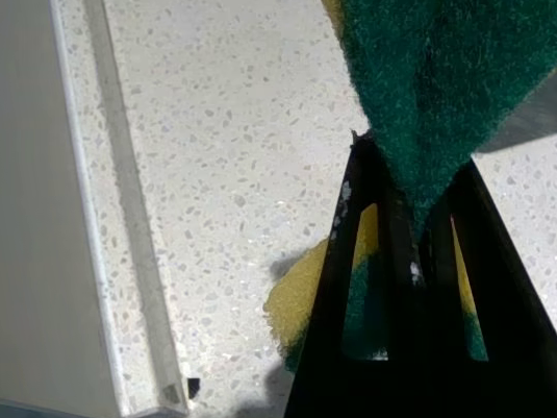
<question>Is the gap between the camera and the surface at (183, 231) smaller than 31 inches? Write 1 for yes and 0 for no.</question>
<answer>1</answer>
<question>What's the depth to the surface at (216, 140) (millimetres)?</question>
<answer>349 millimetres</answer>
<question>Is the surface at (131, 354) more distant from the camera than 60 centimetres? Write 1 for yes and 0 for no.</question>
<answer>0</answer>
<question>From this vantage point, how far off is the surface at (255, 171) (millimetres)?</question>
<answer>341 millimetres</answer>
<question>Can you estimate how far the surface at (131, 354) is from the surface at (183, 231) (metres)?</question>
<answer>0.073 metres</answer>
